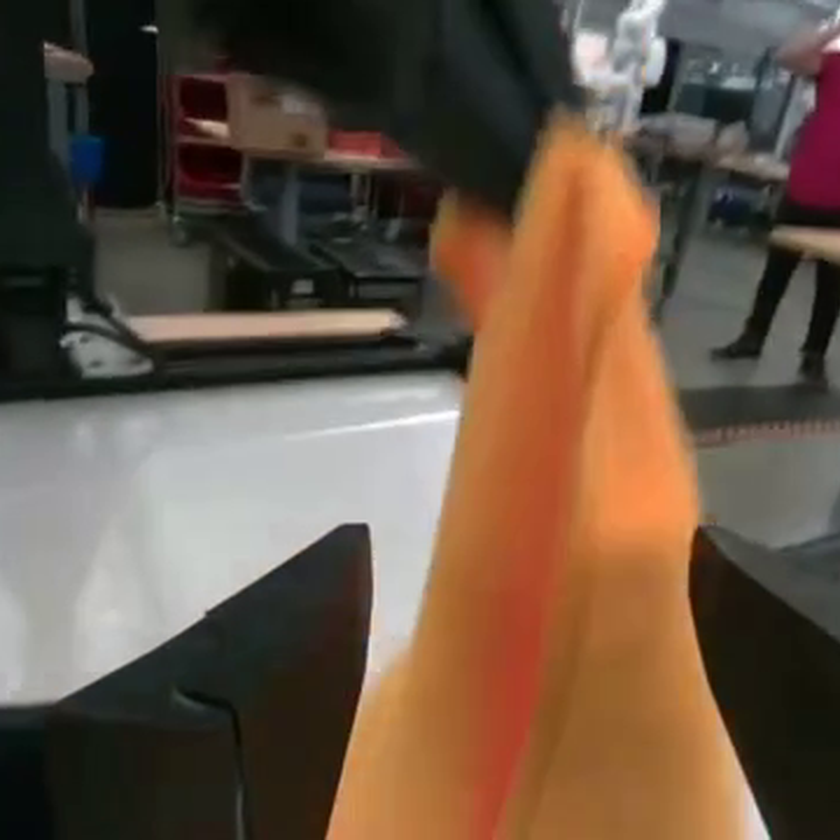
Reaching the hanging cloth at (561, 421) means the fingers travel 0 cm to the right, 2 cm up and 0 cm forward.
